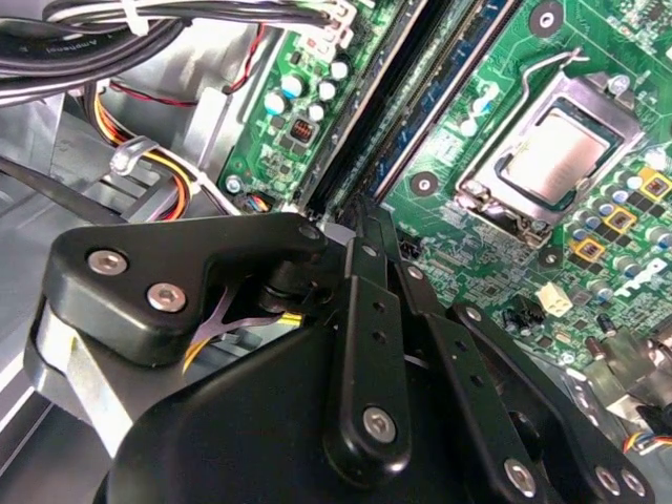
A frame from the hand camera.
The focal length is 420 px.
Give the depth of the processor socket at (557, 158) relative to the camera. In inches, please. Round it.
7
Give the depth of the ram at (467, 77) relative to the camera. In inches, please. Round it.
6
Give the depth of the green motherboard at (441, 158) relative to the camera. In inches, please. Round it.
7
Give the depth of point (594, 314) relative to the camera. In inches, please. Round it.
9
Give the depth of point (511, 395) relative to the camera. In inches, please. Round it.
4
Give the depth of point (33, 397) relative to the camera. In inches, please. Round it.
5
